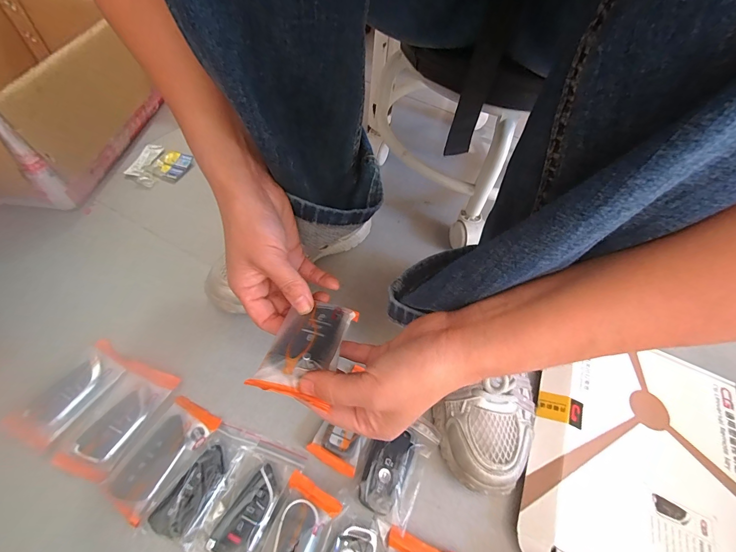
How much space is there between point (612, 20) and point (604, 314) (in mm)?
128

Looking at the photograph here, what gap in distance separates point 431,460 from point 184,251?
40.8cm

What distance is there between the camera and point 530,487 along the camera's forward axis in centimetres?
31.4

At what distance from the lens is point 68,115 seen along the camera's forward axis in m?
0.43

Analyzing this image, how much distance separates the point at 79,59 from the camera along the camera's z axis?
44.1 cm

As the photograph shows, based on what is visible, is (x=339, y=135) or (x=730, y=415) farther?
(x=730, y=415)

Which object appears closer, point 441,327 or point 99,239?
point 441,327

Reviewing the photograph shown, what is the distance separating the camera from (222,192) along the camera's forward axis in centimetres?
23.5

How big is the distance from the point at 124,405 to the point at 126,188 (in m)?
0.35

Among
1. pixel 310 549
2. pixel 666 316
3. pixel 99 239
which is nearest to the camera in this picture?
pixel 666 316

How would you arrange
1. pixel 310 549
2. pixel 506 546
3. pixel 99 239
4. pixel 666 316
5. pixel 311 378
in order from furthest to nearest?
pixel 99 239 > pixel 506 546 > pixel 310 549 > pixel 311 378 > pixel 666 316

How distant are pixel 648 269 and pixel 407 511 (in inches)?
10.83

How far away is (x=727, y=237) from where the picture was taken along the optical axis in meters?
0.16

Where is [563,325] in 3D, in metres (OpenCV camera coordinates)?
(0.104, 0.026, 0.174)

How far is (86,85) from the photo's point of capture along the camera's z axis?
45.1 centimetres

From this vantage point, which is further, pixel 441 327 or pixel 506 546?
pixel 506 546

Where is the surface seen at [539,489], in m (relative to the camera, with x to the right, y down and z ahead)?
(0.162, 0.202, 0.310)

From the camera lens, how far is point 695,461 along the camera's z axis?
1.088 ft

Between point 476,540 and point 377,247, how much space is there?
0.36 metres

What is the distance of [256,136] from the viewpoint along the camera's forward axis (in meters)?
0.22

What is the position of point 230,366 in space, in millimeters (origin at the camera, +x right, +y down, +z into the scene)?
(-155, 102, 369)

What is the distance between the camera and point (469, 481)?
0.30 metres

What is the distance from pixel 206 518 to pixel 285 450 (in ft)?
0.26
